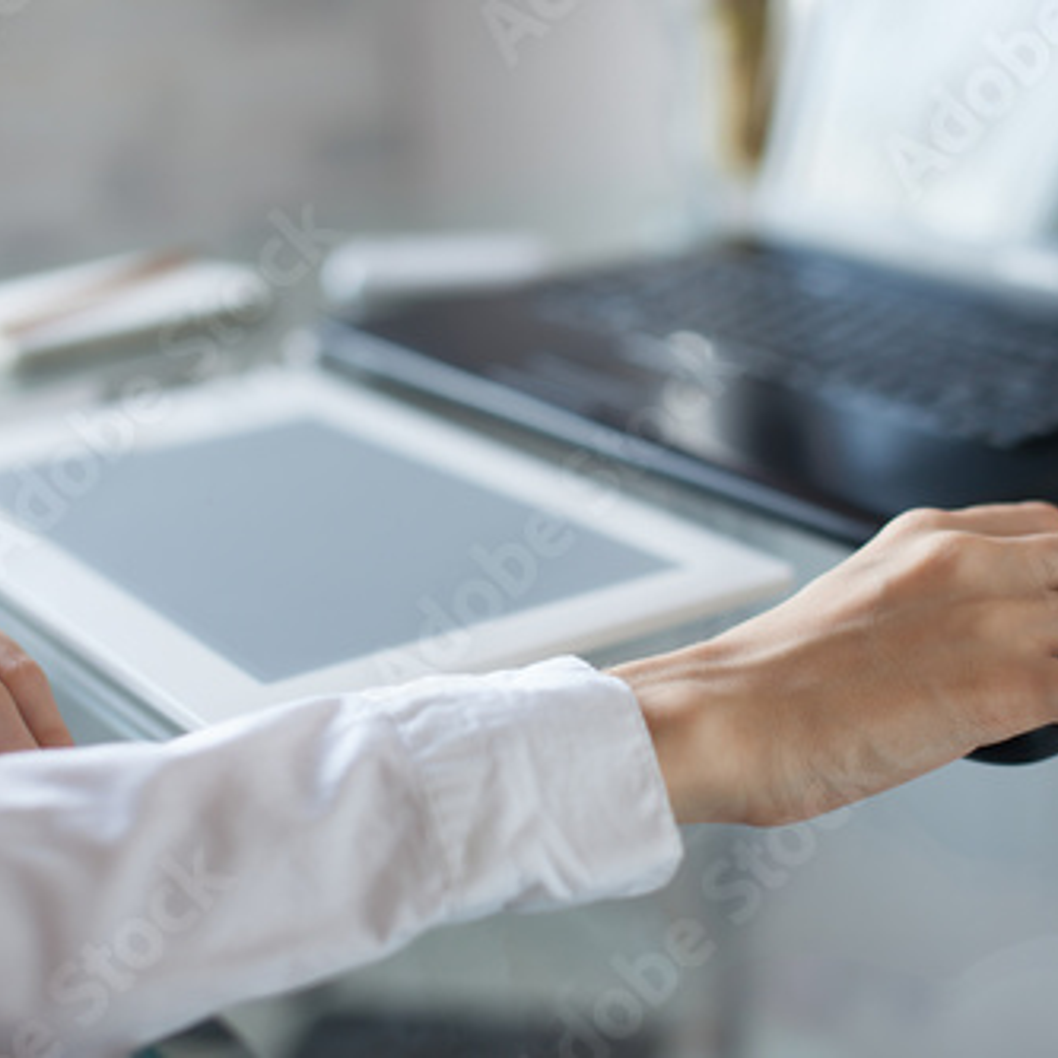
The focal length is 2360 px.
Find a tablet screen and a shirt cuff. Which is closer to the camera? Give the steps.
Tablet screen: at (306, 541), depth ≈ 72.9 cm
Shirt cuff: at (541, 786), depth ≈ 57.0 cm
Compare the depths: 57.0 < 72.9
Closer to the camera: shirt cuff
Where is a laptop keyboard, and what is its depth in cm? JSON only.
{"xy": [875, 344], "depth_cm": 89.3}
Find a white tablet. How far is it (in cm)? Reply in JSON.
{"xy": [293, 541], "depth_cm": 72.9}
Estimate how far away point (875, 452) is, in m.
0.78
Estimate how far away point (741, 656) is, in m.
0.62
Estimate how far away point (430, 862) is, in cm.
55.8
